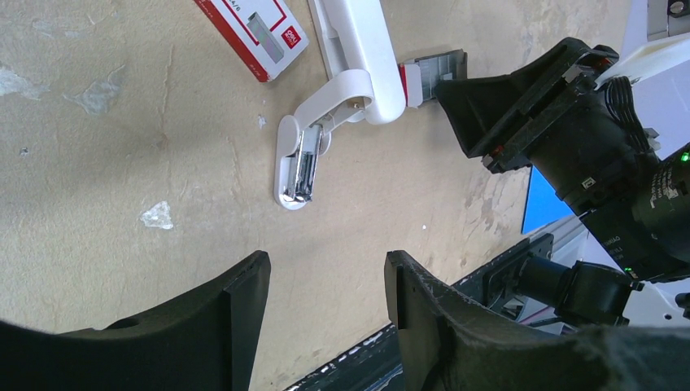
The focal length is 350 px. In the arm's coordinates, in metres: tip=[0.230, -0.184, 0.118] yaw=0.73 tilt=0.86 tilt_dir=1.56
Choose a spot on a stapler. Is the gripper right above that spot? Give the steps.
Stapler: at (359, 56)
Spot straight below the gripper: (234, 205)
Offset right in the picture ≈ 0.066 m
Offset up in the picture ≈ 0.094 m
Picture right, in the arm's axes = (cos(yaw), sin(yaw)) = (cos(0.73), sin(0.73)) = (0.745, 0.667)
Picture up, in the arm's axes = (-sin(yaw), cos(yaw)) = (-0.667, 0.745)
Move = offset right × picture right + offset up × picture up = 0.066 × (0.745, 0.667) + 0.094 × (-0.667, 0.745) = (-0.014, 0.114) m
New position = tip + move = (0.230, -0.184) + (-0.014, 0.114) = (0.216, -0.070) m
Distance to move = √((-0.014)² + 0.114²) = 0.115 m
Lined up (within 0.02 m)? 0.115 ≥ 0.02, so no
